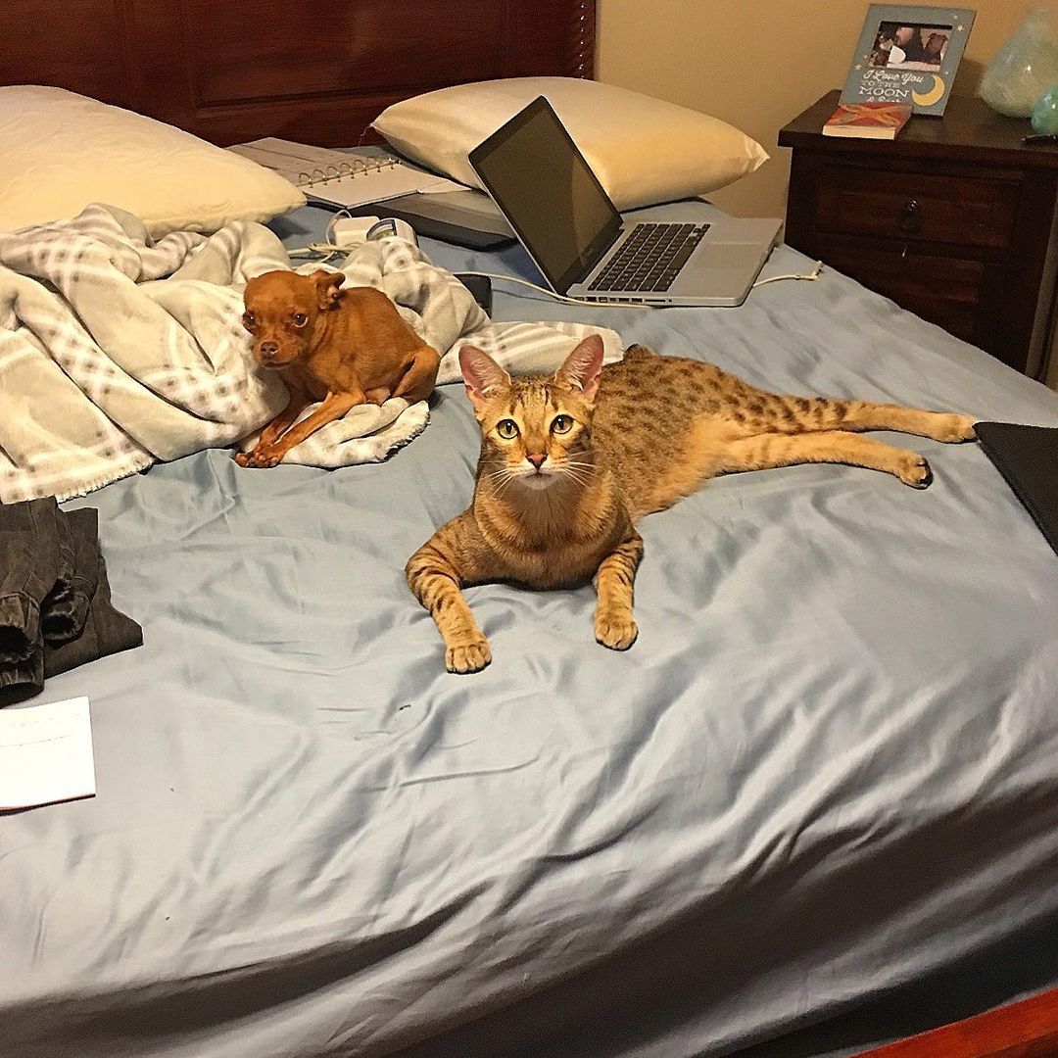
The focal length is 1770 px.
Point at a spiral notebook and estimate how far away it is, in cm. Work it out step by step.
Pixel: (342, 172)
Edges: (229, 149), (462, 189)
Apparent size = sqrt((462 - 229)**2 + (189 - 149)**2) = 236 px
True size ~ 34.2 cm
Depth = focal length * true size / apparent size = 1770 * 34.2 / 236 = 256.5 cm
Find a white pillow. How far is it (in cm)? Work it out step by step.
Pixel: (597, 124)
Edges: (384, 113), (765, 157)
Apparent size = sqrt((765 - 384)**2 + (157 - 113)**2) = 384 px
True size ~ 55.7 cm
Depth = focal length * true size / apparent size = 1770 * 55.7 / 384 = 256.7 cm
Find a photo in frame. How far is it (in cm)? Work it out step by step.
Pixel: (908, 56)
Edges: (841, 100), (974, 14)
Apparent size = sqrt((974 - 841)**2 + (100 - 14)**2) = 158 px
True size ~ 25.0 cm
Depth = focal length * true size / apparent size = 1770 * 25.0 / 158 = 280.1 cm
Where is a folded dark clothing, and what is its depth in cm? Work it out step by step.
Pixel: (95, 630)
Edges: (57, 674), (93, 511)
Apparent size = sqrt((93 - 57)**2 + (674 - 511)**2) = 167 px
True size ~ 15.6 cm
Depth = focal length * true size / apparent size = 1770 * 15.6 / 167 = 165.3 cm
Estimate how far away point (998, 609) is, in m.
1.672
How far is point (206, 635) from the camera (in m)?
1.670
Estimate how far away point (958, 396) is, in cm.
198.7
